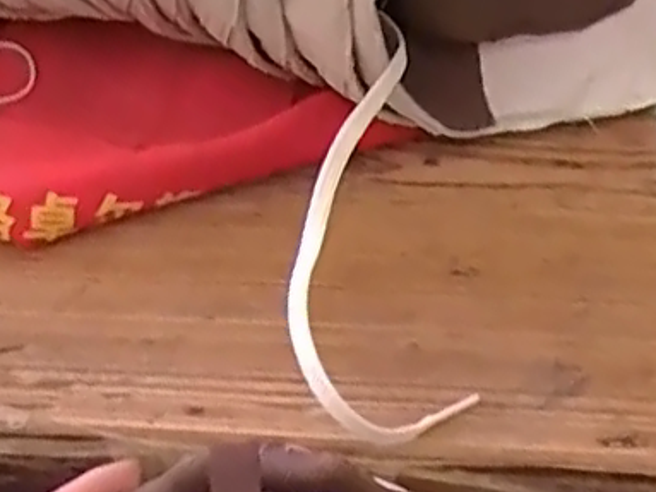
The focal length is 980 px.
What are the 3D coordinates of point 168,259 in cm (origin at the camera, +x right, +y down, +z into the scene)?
(-6.6, 0.6, 40.4)

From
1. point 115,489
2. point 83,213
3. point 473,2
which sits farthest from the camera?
point 473,2

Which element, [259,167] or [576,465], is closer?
[576,465]

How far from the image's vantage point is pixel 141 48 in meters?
0.47

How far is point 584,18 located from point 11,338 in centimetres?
29.6

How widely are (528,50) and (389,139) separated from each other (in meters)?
0.08

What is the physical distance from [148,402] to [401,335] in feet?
0.33

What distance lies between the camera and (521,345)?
1.261 ft

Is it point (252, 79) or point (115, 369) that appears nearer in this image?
point (115, 369)

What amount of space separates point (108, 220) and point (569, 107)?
8.53 inches

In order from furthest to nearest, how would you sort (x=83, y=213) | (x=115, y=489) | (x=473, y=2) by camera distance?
(x=473, y=2) → (x=83, y=213) → (x=115, y=489)

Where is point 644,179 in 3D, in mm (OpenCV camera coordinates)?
(144, -30, 445)

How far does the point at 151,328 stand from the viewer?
0.38 meters

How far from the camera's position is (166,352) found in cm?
37.3

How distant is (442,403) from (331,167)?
9.9 centimetres

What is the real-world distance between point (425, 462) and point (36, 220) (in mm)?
181

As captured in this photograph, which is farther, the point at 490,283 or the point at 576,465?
the point at 490,283

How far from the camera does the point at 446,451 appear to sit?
0.35m

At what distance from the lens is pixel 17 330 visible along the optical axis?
1.240 feet

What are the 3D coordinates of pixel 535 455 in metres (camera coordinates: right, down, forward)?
(0.075, 0.075, 0.355)

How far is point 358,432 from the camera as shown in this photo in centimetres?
34.6

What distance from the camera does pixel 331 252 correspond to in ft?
1.32

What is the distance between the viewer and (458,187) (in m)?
0.44
